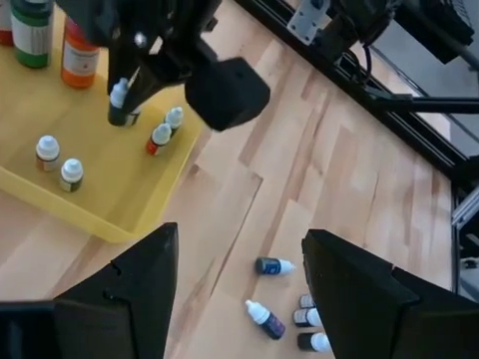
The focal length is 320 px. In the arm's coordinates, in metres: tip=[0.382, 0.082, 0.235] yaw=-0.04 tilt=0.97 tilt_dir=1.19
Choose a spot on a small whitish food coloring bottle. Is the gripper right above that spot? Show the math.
Small whitish food coloring bottle: at (71, 173)
Spot straight below the gripper: (115, 322)
Offset right in the picture ≈ -0.064 m
Offset up in the picture ≈ 0.109 m
Picture right, in the arm's axes = (cos(yaw), sin(yaw)) = (cos(-0.04), sin(-0.04)) = (0.999, -0.040)
Picture up, in the arm's axes = (-sin(yaw), cos(yaw)) = (0.040, 0.999)
Move = offset right · picture right + offset up · picture up = -0.064 · (0.999, -0.040) + 0.109 · (0.040, 0.999) = (-0.060, 0.111) m
New position = tip + move = (0.382, 0.082) + (-0.060, 0.111) = (0.322, 0.193) m
Length of the move = √((-0.060)² + 0.111²) = 0.126 m
Lined up (within 0.02 m)? 0.126 ≥ 0.02, so no
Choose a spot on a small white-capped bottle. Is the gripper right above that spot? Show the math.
Small white-capped bottle: at (174, 119)
Spot straight below the gripper: (115, 322)
Offset right in the picture ≈ 0.021 m
Offset up in the picture ≈ 0.199 m
Picture right, in the arm's axes = (cos(yaw), sin(yaw)) = (cos(-0.04), sin(-0.04)) = (0.999, -0.040)
Picture up, in the arm's axes = (-sin(yaw), cos(yaw)) = (0.040, 0.999)
Move = offset right · picture right + offset up · picture up = 0.021 · (0.999, -0.040) + 0.199 · (0.040, 0.999) = (0.029, 0.198) m
New position = tip + move = (0.382, 0.082) + (0.029, 0.198) = (0.411, 0.280) m
Length of the move = √(0.029² + 0.198²) = 0.200 m
Lined up (within 0.02 m)? 0.200 ≥ 0.02, so no
